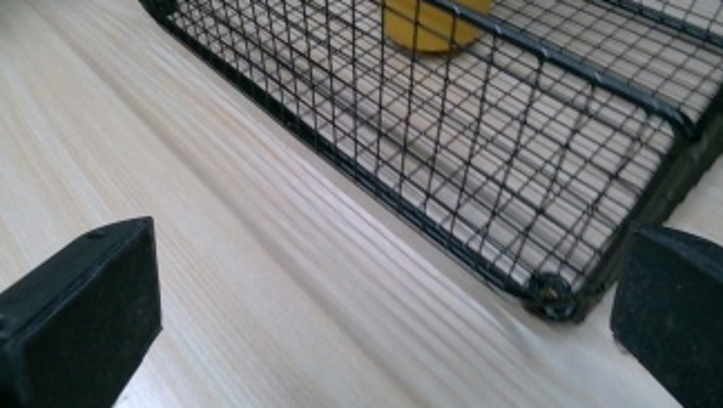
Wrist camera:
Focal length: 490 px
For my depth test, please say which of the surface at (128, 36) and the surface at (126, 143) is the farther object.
The surface at (128, 36), I'd say.
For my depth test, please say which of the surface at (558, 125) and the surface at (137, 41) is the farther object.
The surface at (137, 41), I'd say.
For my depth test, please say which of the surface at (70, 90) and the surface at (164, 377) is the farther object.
The surface at (70, 90), I'd say.
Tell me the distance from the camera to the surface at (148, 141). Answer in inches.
Roughly 9.7 inches from the viewpoint.
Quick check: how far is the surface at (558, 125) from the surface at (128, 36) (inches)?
~10.3 inches
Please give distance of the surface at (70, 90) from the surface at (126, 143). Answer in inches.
About 2.5 inches, straight-line.
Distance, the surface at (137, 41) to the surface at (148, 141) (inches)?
3.7 inches or so.
